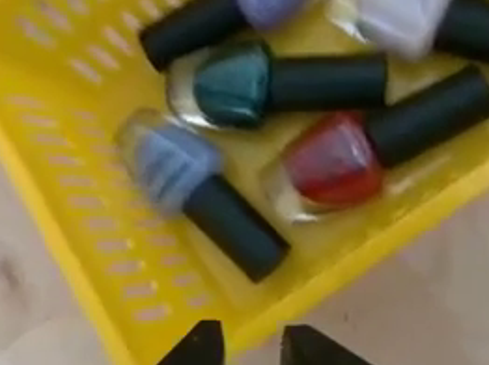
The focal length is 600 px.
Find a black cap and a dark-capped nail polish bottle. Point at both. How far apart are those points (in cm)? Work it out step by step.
Black cap: pixel (433, 116), depth ≈ 15.1 cm
Dark-capped nail polish bottle: pixel (234, 82), depth ≈ 16.7 cm
Gap in the image plane ≈ 5.1 cm
Depth gap = 16.7 − 15.1 = 1.6 cm
Distance = √(gap in the image plane² + depth gap²) = √(5.1² + 1.6²) = 5.3 cm
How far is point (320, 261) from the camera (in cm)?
17.0
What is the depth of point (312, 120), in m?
0.17
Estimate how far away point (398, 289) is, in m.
0.17
